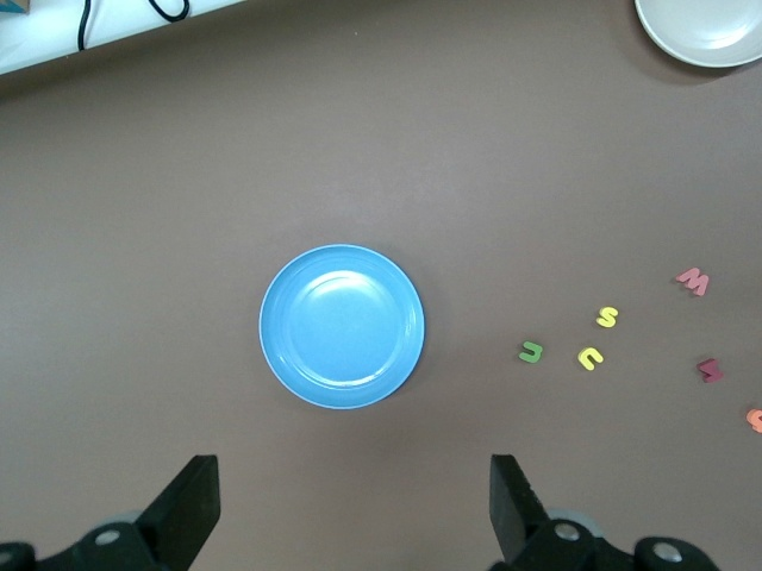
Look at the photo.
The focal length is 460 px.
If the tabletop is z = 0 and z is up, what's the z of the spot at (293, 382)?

Relative to the tabletop, the height of the spot at (293, 382) is 2.1cm.

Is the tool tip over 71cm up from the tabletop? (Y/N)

N

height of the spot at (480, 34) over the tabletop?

Relative to the tabletop, the height of the spot at (480, 34) is 0.0cm.

